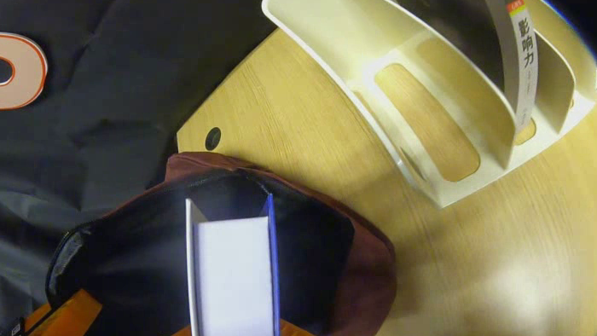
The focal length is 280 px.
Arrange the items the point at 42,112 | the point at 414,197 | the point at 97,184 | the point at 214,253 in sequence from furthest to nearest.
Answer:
the point at 97,184
the point at 42,112
the point at 414,197
the point at 214,253

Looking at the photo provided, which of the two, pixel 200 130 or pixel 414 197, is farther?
pixel 200 130

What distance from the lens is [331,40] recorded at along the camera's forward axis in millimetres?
289

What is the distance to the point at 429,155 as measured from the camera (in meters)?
0.29

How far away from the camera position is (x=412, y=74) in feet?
1.02

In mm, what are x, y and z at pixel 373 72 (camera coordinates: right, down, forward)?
(106, -144, 343)

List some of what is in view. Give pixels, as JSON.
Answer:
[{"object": "counter", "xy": [489, 252]}]

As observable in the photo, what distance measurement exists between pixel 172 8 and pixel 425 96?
387 mm

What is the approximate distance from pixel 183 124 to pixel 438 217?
1.980 feet

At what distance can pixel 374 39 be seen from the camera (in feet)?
0.99

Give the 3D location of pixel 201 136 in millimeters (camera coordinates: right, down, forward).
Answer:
(-210, -83, 586)

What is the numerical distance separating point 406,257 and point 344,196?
116 mm

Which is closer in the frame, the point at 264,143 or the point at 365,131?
the point at 365,131

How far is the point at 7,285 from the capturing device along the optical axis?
0.36 meters

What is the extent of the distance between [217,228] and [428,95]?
30.2 cm

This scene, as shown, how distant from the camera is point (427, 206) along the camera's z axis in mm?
274

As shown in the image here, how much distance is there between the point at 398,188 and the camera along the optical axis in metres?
0.30

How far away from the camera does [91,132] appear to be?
1.721 feet
